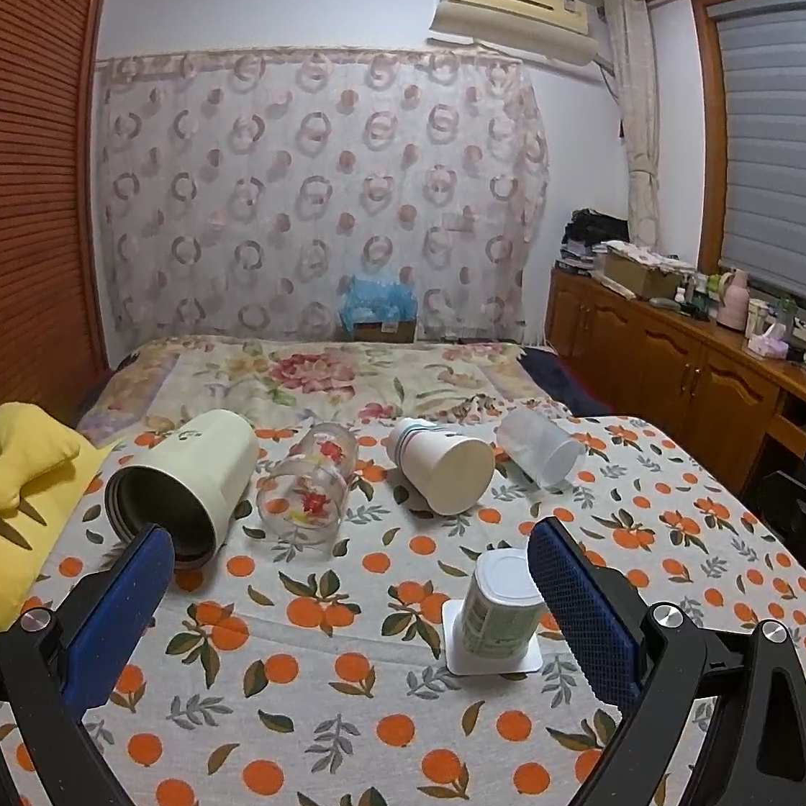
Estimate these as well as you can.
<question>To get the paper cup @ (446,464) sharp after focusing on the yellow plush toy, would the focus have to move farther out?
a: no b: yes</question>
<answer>a</answer>
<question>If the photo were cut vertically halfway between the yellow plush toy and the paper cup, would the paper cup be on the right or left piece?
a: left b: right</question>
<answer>b</answer>
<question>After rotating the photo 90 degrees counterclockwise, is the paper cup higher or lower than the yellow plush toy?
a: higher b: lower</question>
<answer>a</answer>
